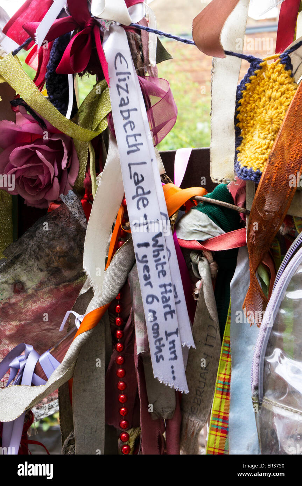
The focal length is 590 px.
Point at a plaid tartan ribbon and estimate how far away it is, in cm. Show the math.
Position in the image: (220, 398)
Opposite edges: (216, 452), (229, 304)
Size in pixels = sqrt((229 - 216)^2 + (452 - 304)^2) = 149 px
Physical size: about 14.8 cm
Depth = focal length * physical size / size in pixels = 590 * 14.8 / 149 = 58.6 cm
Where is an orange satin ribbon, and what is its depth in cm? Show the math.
Position in the image: (171, 206)
Opposite edges: (70, 401), (177, 187)
Size in pixels = sqrt((177 - 70)^2 + (401 - 187)^2) = 239 px
Physical size: about 24.3 cm
Depth = focal length * physical size / size in pixels = 590 * 24.3 / 239 = 60.0 cm
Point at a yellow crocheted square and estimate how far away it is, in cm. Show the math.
Position in the image: (261, 114)
Opposite edges: (244, 178), (276, 59)
Size in pixels = sqrt((276 - 244)^2 + (178 - 59)^2) = 123 px
Physical size: about 11.4 cm
Depth = focal length * physical size / size in pixels = 590 * 11.4 / 123 = 54.7 cm
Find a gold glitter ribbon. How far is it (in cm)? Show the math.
Position in the image: (93, 124)
Opposite edges: (80, 192), (99, 81)
Size in pixels = sqrt((99 - 80)^2 + (192 - 81)^2) = 113 px
Physical size: about 12.1 cm
Depth = focal length * physical size / size in pixels = 590 * 12.1 / 113 = 63.2 cm
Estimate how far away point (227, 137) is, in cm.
56.8
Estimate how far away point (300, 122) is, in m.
0.527
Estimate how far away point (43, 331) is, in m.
0.688
